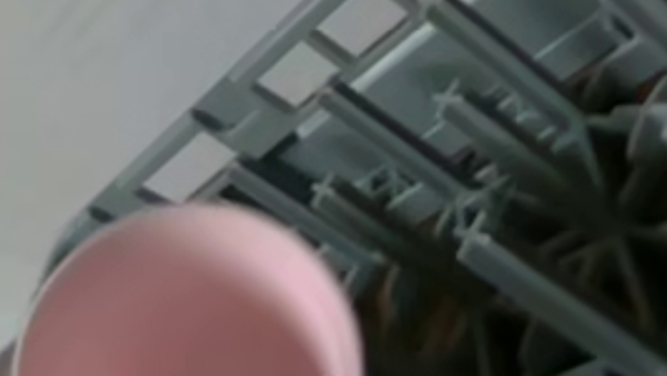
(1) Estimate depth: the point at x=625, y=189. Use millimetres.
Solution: Approximately 278mm
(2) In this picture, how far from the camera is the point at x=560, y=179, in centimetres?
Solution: Approximately 28.6cm
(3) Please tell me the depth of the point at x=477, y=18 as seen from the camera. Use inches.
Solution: Approximately 11.3in
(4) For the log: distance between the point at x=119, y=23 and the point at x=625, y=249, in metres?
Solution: Approximately 0.337m
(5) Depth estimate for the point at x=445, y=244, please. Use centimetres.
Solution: Approximately 32.9cm
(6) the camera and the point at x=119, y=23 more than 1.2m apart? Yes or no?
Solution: No
